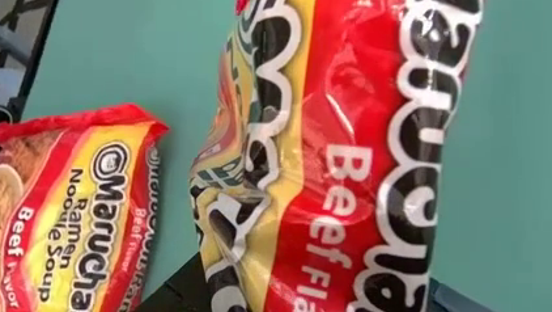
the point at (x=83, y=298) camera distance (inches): 7
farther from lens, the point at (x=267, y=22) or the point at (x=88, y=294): point at (x=88, y=294)
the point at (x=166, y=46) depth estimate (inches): 10
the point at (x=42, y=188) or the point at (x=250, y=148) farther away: point at (x=42, y=188)
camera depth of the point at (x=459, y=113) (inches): 7
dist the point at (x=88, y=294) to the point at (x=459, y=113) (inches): 7
